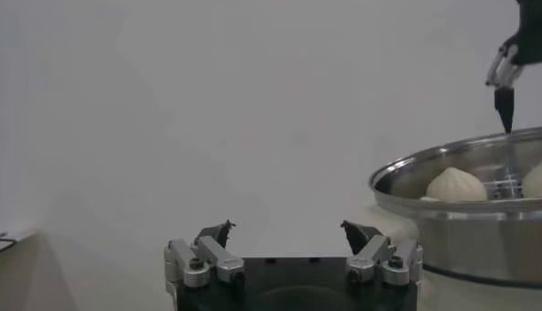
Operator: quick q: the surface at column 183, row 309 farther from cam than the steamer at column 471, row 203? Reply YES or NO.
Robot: NO
